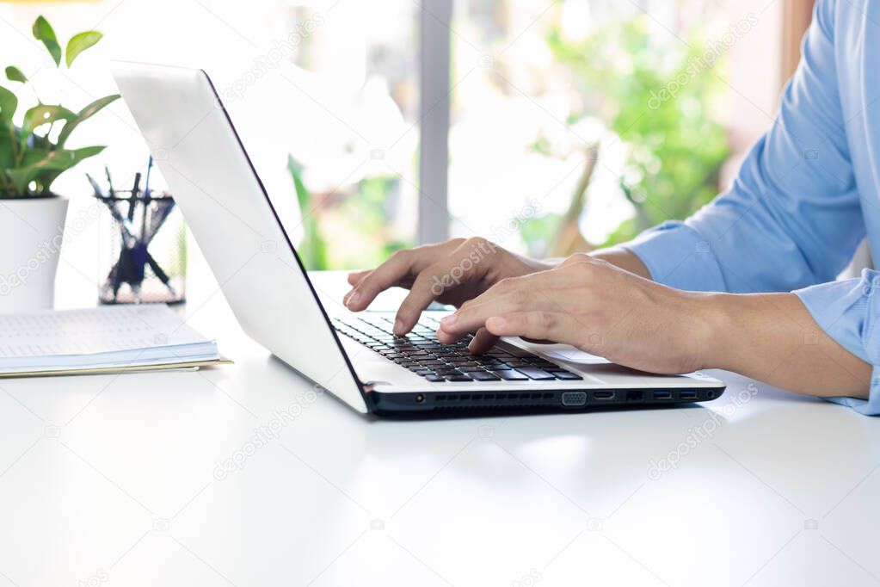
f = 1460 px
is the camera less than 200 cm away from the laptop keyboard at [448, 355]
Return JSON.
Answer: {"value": true}
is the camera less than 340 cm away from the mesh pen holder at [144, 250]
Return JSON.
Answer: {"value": true}
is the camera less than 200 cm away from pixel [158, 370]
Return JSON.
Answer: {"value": true}
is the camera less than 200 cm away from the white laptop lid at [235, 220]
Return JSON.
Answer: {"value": true}
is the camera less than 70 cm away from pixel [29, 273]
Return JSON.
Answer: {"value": false}
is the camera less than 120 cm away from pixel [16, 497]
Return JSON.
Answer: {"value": true}
